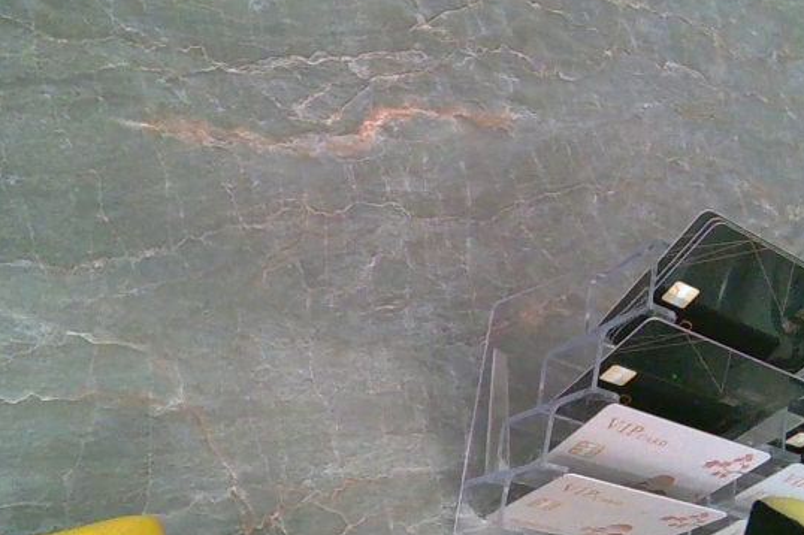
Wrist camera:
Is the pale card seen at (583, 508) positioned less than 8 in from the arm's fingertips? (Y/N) Y
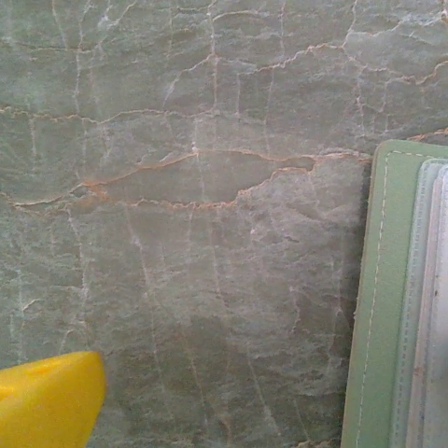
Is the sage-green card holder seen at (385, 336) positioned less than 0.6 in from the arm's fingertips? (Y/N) N
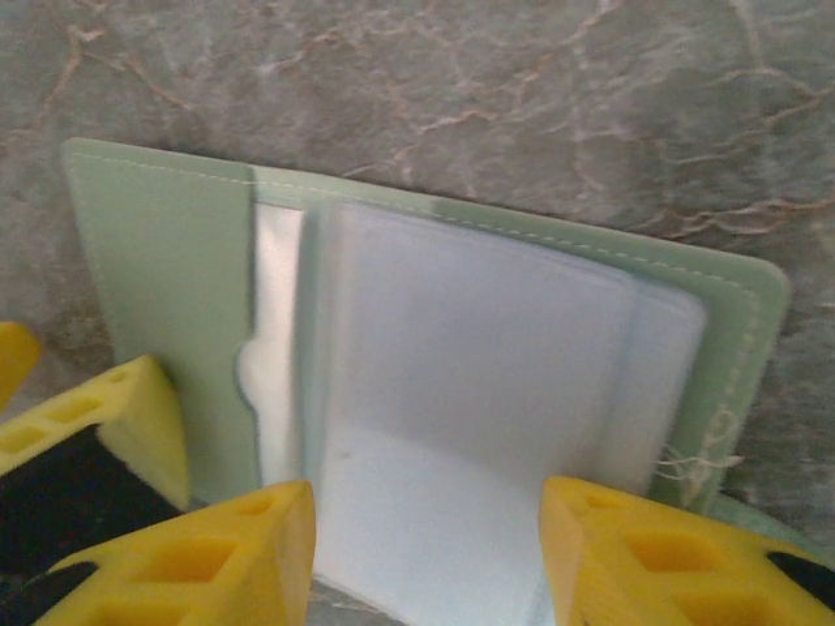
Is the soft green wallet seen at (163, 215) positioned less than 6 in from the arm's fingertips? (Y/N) Y
